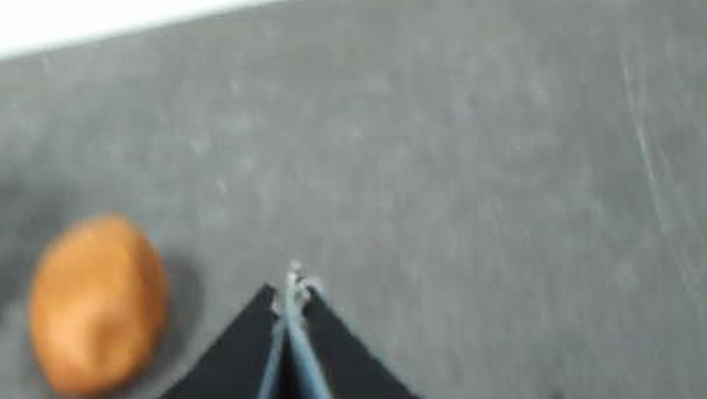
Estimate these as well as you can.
(1) After going 30cm forward, am I still short of the orange potato?
Solution: Nope
(2) Figure out whether the orange potato lies left or right of the hand.
Solution: Left
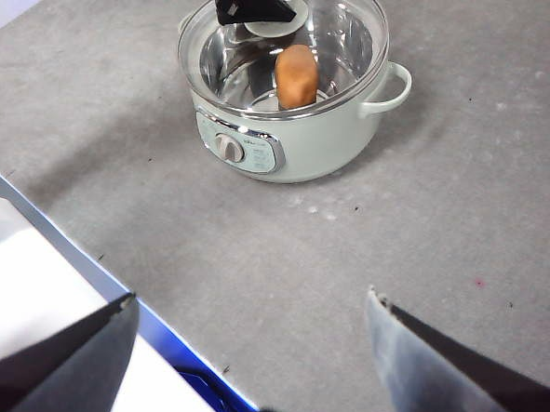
(3) After going 58cm forward, am I still short of the knob at (230, 149)?
Solution: Nope
(4) Figure out whether the orange-brown potato lies left or right of the hand.
Solution: Right
